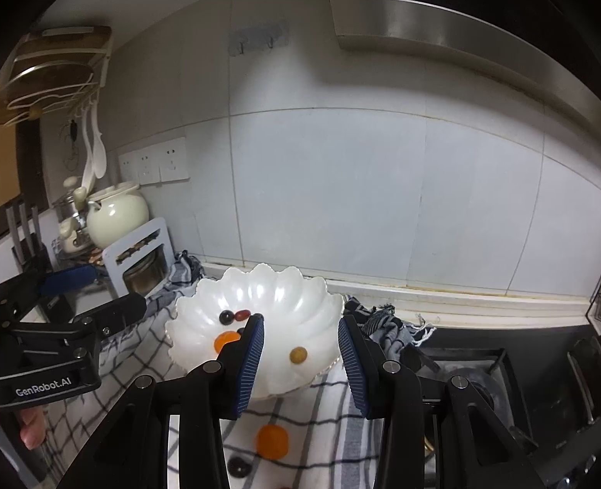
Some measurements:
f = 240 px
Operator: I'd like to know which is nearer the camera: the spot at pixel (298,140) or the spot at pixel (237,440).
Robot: Closer: the spot at pixel (237,440)
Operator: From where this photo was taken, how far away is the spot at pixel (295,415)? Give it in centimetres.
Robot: 25.2cm from the camera.
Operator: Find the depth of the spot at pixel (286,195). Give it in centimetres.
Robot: 41.7cm or so.
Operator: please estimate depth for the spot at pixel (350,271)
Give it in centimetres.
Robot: It's roughly 45.1cm from the lens.
